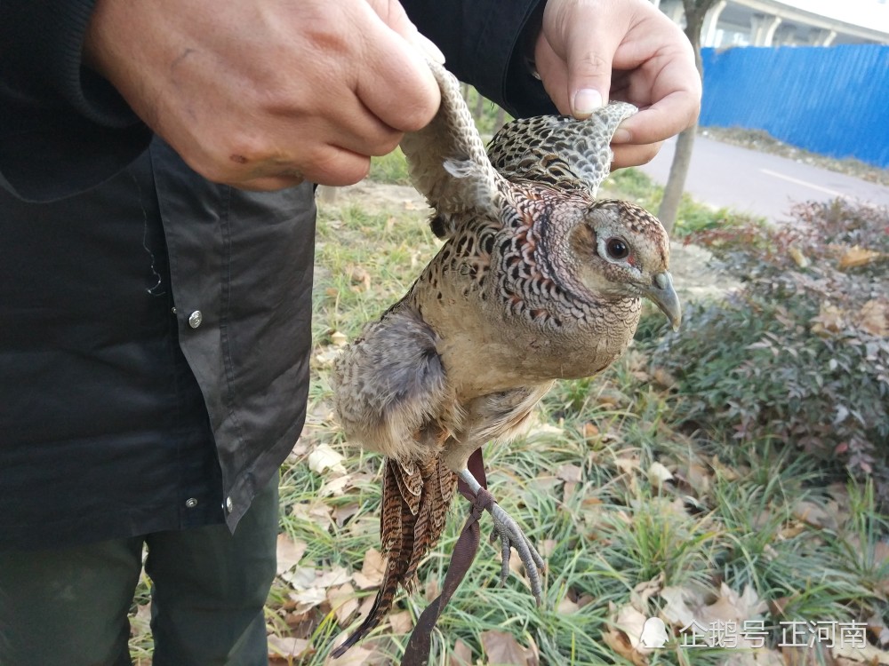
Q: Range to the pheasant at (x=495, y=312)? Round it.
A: The photo places the pheasant at (x=495, y=312) at a depth of 44 centimetres.
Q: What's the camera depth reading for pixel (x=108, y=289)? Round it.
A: Pixel (x=108, y=289) appears at a camera distance of 46 centimetres.
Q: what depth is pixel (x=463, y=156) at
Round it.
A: Pixel (x=463, y=156) lies at roughly 41 centimetres from the camera.
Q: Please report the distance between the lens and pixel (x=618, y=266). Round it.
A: From the viewpoint of this photo, pixel (x=618, y=266) is 44 centimetres away.
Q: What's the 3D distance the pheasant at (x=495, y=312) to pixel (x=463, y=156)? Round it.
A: The pheasant at (x=495, y=312) and pixel (x=463, y=156) sit about 10 centimetres from each other.
